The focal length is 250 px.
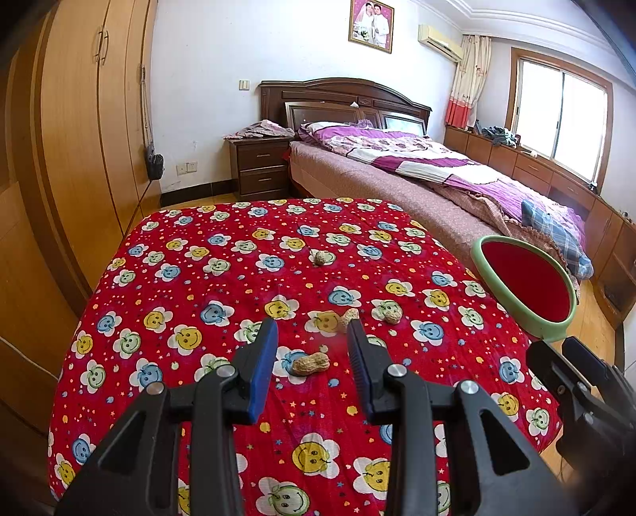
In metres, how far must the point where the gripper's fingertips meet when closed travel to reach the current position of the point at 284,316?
0.128

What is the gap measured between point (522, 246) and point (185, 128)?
2111 mm

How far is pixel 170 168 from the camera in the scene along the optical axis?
1630 mm

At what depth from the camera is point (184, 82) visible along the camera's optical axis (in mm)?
1281

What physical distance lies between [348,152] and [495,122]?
2.705 m

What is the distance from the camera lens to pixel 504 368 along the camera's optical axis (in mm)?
186

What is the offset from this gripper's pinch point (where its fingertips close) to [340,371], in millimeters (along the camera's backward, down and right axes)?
(-71, 62, 23)

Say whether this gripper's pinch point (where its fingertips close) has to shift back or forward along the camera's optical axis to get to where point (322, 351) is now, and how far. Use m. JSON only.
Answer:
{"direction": "forward", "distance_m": 0.086}

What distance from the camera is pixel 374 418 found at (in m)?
0.064

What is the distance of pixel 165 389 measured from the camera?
0.206ft

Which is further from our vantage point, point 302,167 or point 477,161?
point 477,161

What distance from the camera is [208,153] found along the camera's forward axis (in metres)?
1.723

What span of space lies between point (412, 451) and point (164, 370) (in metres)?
0.221

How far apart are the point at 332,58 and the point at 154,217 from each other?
222.6 centimetres

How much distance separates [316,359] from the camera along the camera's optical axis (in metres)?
0.198

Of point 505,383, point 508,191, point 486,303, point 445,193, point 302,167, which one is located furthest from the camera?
point 302,167

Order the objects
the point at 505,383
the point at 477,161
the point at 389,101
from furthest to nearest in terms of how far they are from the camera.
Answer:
the point at 477,161 → the point at 389,101 → the point at 505,383

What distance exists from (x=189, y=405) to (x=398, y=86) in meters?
3.016

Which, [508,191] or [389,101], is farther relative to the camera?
[389,101]

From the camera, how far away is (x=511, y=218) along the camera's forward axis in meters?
0.658

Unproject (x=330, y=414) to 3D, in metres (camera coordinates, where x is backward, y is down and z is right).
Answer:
(-0.167, 0.121, 0.012)

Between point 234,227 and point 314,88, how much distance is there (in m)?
2.011

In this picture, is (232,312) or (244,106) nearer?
(232,312)

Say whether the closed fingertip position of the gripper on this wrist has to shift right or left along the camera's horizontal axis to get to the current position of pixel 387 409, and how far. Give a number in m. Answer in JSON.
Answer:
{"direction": "right", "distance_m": 0.023}

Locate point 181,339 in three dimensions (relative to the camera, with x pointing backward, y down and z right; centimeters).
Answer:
(-21.2, 7.7, -13.4)

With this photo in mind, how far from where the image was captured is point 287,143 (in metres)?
1.675

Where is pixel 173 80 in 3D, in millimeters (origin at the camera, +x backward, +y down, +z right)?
(-1225, -1384, -1079)
